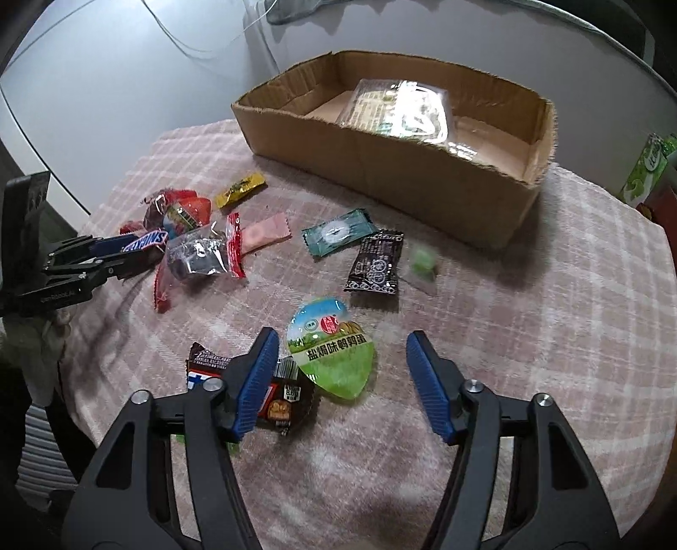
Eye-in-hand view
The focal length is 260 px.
* **Distance (the spot at pixel (216, 314), the brown wrapper at (284, 398)):** 8 centimeters
* **Distance (the cardboard box at (423, 169), the bag at (398, 108)):** 9 centimeters
* **Distance (the green egg pack at (332, 353), the dark sachet at (375, 268)):** 5 centimeters
